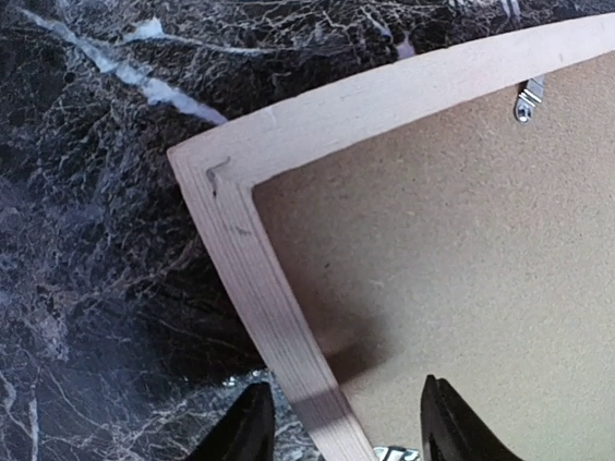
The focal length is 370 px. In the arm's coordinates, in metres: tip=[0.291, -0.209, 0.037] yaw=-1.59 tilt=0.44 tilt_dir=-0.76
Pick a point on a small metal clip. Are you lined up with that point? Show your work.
Small metal clip: pixel (531, 95)
Where the gripper would land: (345, 394)
Offset right in the picture: about 0.070 m
Offset up in the picture: about 0.087 m
Picture right, in the arm's axes = (cos(yaw), sin(yaw)) = (cos(-1.59), sin(-1.59)) = (-0.019, -1.000)
Picture up, in the arm's axes = (-sin(yaw), cos(yaw)) = (1.000, -0.019)
Move = offset right * picture right + offset up * picture up = 0.070 * (-0.019, -1.000) + 0.087 * (1.000, -0.019) = (0.086, -0.072) m
Goal = tip + move = (0.291, -0.209) + (0.086, -0.072) = (0.377, -0.281) m
Distance to move = sqrt(0.086^2 + (-0.072)^2) = 0.112 m
Lined up (within 0.02 m)? 0.112 >= 0.02, so no
